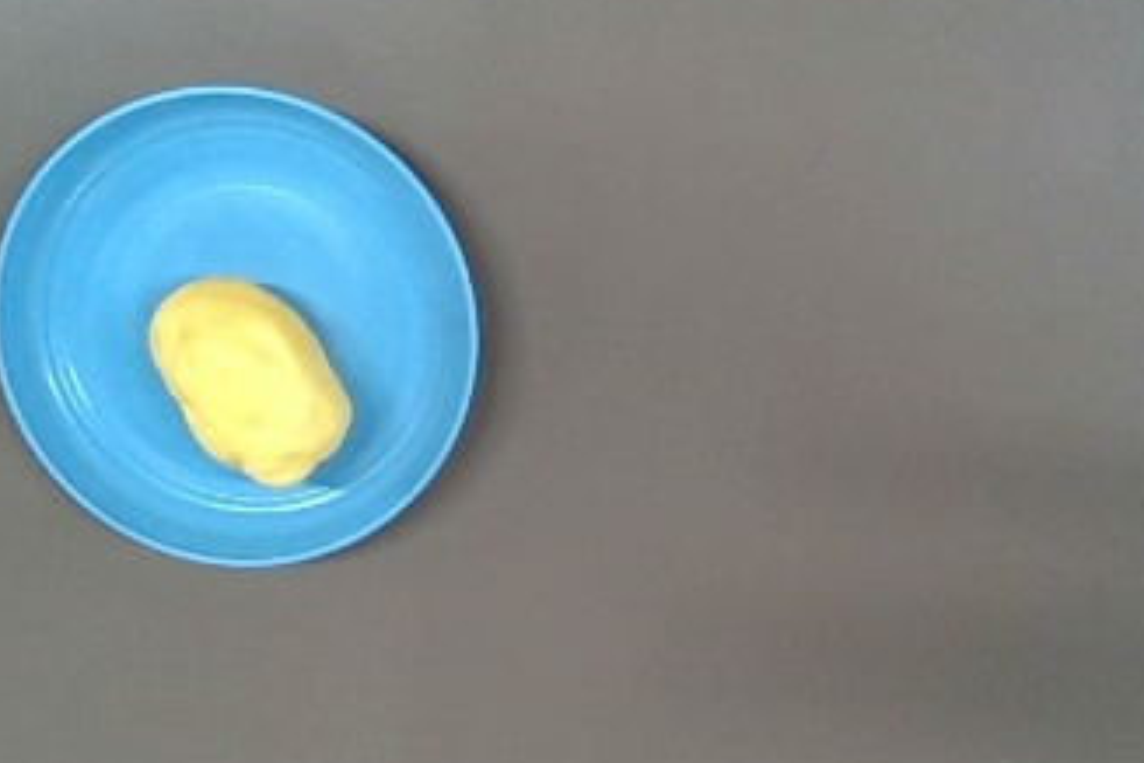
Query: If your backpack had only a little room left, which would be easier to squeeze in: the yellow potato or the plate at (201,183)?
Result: the yellow potato
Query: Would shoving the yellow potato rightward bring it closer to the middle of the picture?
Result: yes
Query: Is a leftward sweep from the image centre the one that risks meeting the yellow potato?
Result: yes
